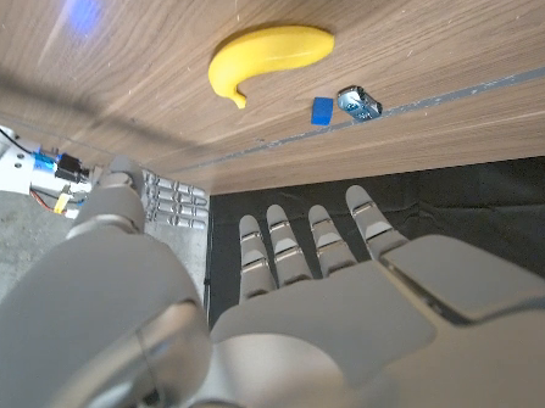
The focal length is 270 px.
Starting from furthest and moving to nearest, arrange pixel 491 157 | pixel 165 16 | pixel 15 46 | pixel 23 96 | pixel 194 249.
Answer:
1. pixel 194 249
2. pixel 491 157
3. pixel 23 96
4. pixel 15 46
5. pixel 165 16

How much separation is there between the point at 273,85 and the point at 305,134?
0.145 metres

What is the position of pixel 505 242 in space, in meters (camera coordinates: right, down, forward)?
(0.426, 0.067, 0.522)

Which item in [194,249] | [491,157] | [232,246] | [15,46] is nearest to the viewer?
[15,46]

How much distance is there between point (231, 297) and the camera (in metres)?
0.982

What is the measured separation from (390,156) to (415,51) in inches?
11.21

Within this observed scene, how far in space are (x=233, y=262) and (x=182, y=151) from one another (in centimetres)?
48.3

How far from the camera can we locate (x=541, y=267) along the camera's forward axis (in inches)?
19.07

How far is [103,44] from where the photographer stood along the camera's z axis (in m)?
0.320

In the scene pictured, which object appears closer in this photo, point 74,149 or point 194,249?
point 74,149

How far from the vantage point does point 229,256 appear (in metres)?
1.022

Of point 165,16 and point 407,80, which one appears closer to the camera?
point 165,16

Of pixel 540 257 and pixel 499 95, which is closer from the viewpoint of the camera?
pixel 499 95

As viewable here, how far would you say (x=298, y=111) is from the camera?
430 mm

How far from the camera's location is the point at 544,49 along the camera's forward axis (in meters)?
0.284

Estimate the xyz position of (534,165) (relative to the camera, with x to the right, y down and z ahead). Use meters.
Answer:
(0.478, -0.064, 0.528)

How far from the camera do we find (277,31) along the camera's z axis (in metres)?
0.272

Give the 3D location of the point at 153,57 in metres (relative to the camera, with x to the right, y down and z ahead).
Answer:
(-0.150, -0.167, 0.337)

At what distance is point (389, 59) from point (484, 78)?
0.383ft

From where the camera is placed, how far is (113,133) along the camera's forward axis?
1.883 feet

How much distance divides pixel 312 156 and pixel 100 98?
1.344ft

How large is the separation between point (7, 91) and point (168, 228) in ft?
2.209

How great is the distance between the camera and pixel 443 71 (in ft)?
1.060
